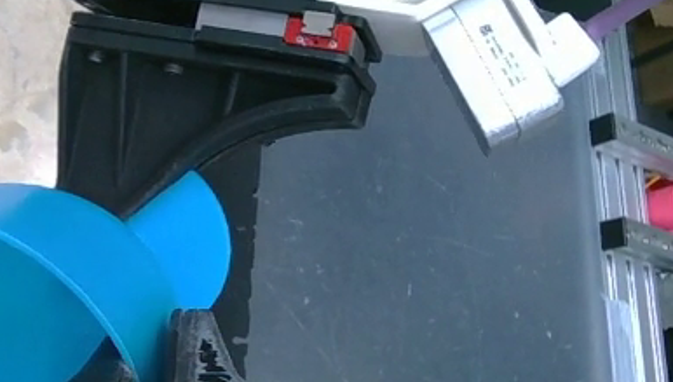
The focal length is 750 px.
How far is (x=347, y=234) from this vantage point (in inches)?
22.89

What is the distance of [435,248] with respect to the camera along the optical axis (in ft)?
2.096

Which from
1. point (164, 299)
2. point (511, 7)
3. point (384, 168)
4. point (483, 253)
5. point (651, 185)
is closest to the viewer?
point (164, 299)

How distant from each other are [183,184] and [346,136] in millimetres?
355

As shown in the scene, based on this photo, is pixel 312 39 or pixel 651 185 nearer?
pixel 312 39

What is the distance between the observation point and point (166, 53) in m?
0.238

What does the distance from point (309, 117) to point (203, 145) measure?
0.036 metres

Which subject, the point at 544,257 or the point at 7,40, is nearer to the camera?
the point at 7,40

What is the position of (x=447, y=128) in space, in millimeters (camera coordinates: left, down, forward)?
(-95, -55, 689)

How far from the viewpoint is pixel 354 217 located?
0.591 m

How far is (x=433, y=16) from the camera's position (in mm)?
220

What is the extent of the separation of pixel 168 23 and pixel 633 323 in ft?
2.115

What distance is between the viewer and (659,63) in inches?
98.76

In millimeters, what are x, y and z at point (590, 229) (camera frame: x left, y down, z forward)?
(-244, 38, 784)

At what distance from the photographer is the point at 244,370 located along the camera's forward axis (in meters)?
0.491

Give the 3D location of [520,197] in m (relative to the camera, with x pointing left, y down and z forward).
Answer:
(-0.166, 0.007, 0.728)

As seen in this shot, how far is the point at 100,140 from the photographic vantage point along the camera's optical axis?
9.91 inches

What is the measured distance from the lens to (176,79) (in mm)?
246

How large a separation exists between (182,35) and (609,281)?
63.5 centimetres

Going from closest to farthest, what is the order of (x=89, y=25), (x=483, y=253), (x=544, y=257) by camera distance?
(x=89, y=25), (x=483, y=253), (x=544, y=257)

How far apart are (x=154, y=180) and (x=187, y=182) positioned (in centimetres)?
1.6

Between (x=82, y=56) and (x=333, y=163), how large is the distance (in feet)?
1.166

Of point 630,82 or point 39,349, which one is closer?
point 39,349
